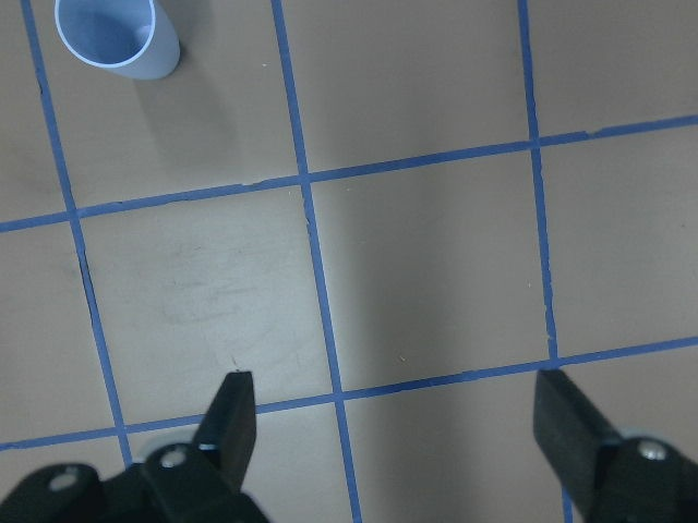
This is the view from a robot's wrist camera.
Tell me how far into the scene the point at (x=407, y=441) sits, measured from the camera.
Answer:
Roughly 56.9 cm from the viewpoint.
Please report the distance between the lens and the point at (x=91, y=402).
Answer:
I'd say 54.9 cm.
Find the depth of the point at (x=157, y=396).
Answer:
55.1 cm, roughly.
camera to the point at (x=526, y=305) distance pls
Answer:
I'd estimate 54.9 cm.
